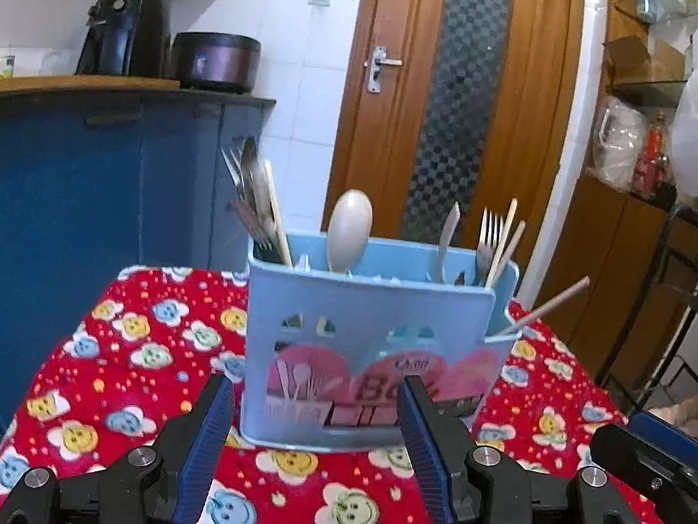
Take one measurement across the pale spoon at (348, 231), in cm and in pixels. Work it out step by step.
Physical size: about 2.8 cm
Edges: (328, 226), (369, 237)
Size in the image = sqrt((369 - 328)^2 + (237 - 226)^2) = 42 px
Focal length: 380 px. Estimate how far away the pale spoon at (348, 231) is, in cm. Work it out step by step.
Distance = focal length * physical size / size in the image = 380 * 2.8 / 42 = 25.3 cm
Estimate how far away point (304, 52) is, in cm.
122.9
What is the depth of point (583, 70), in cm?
102.3
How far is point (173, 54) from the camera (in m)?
1.014
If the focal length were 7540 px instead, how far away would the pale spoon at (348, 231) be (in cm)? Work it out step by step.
Distance = focal length * physical size / size in the image = 7540 * 2.8 / 42 = 502.7 cm
